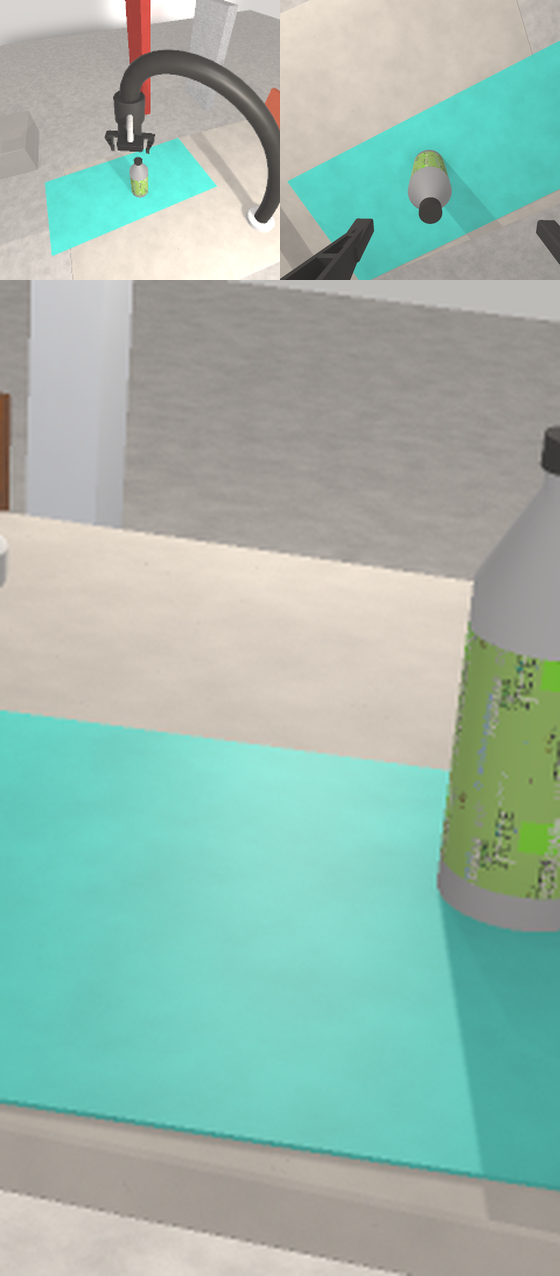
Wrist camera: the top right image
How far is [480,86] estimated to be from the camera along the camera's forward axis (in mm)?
385

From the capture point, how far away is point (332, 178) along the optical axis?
0.437 metres

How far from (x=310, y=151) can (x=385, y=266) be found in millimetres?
339

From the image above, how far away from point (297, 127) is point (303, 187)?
5.39 inches

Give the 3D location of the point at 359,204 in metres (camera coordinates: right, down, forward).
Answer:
(-0.141, 0.154, 0.447)

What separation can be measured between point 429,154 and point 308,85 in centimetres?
29.1

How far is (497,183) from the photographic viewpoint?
42.3 centimetres

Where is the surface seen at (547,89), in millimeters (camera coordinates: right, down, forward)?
(282, -112, 379)

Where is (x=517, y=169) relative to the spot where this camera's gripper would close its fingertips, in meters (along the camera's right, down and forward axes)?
(0.214, 0.022, 0.315)

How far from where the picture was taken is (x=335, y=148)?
1.396ft

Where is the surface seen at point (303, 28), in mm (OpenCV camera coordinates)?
(-228, -220, 383)

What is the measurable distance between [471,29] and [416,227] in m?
0.465

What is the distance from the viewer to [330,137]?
1.381 feet

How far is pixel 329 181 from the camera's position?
17.26 inches

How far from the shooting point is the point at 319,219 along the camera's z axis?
1.500ft

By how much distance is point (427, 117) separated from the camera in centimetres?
40.2

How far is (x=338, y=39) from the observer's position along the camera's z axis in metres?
0.383

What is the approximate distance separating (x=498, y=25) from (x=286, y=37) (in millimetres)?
428

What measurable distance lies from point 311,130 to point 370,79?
0.169 metres
